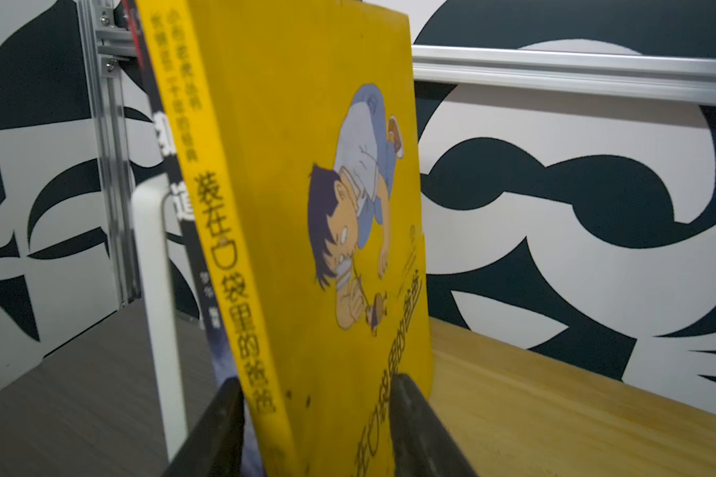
(1) Is the shelved yellow book near [286, 118] still farther away than 0.05 meters along the line the tool tip is pointing? (yes/no)
Solution: no
(2) Please state the horizontal and vertical adjustment that aligns the gripper's axis with the shelved yellow book near [286, 118].
Solution: left: 0.010 meters, up: 0.064 meters
